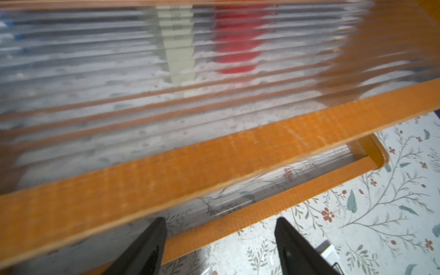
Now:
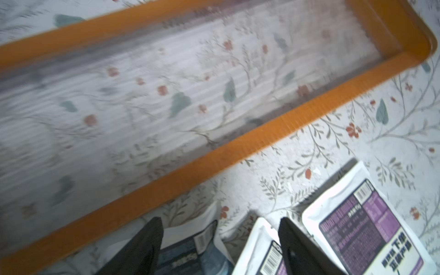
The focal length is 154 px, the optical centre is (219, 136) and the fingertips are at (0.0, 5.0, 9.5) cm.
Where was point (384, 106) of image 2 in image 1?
[354, 197]
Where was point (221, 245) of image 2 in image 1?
out of view
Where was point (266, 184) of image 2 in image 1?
[252, 255]
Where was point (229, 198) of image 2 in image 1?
[219, 263]
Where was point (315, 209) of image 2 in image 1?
out of view
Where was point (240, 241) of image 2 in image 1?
out of view
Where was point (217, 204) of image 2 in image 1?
[209, 271]
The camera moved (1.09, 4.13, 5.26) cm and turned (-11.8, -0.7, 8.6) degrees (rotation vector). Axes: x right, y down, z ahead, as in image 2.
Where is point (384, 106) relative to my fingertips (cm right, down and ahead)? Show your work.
Match in image 1: (354, 197)
Lens distortion: small, but non-square pixels can throw off triangulation
Depth ≈ 19.6 cm
Right of the camera ≈ 21.1 cm
Down from the camera ≈ -3.6 cm
Offset = (right, down, depth) - fingertips = (21.1, -3.6, 19.6) - (0.0, 5.0, 9.5) = (21.1, -8.6, 10.1) cm
If I closed now, would that point be between the fingertips? no
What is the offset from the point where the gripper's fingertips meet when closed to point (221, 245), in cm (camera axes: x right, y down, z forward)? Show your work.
Match in image 1: out of view, so can't triangulate
Depth ≈ 13.5 cm
Right of the camera ≈ 0.2 cm
Down from the camera ≈ 8.9 cm
Offset = (right, down, depth) - fingertips = (0.2, 8.9, 13.5) - (0.0, 5.0, 9.5) = (0.2, 3.9, 4.0) cm
If I closed now, would that point be between the fingertips? no
